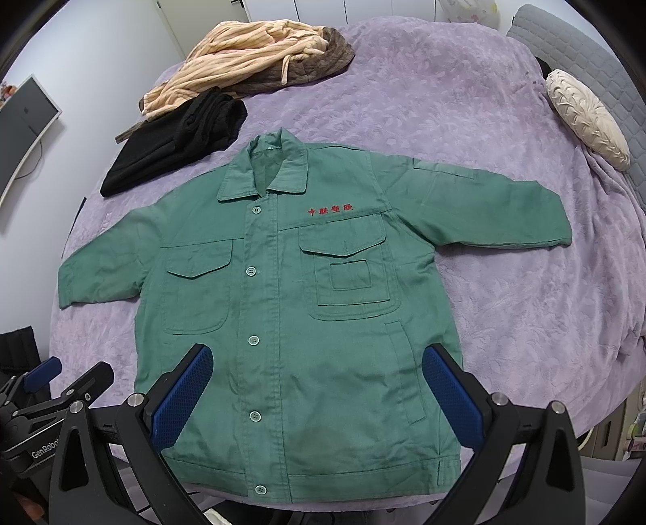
[request] Estimate the extra distance from the camera to the spot at pixel x=182, y=124 compared with the spot at pixel x=273, y=350. Roughly is fine. Write numbers in words.
[reply] Twelve centimetres
[request] Which one is more distant from the lens: the spot at pixel x=160, y=194 or the spot at pixel x=366, y=486?
[reply] The spot at pixel x=160, y=194
[request] How far away from the viewer does the spot at pixel x=271, y=393 sit? Roughly is fine. Write numbers in words.
[reply] Twenty-eight centimetres
[request] Of the spot at pixel x=333, y=78 and the spot at pixel x=328, y=469, which one is farther from the camera?
[reply] The spot at pixel x=333, y=78
[request] If I drew a straight line from the spot at pixel x=328, y=469 to the spot at pixel x=160, y=194, how long would it be? Roughly is fine. Write numbers in words.
[reply] Sixty-one centimetres
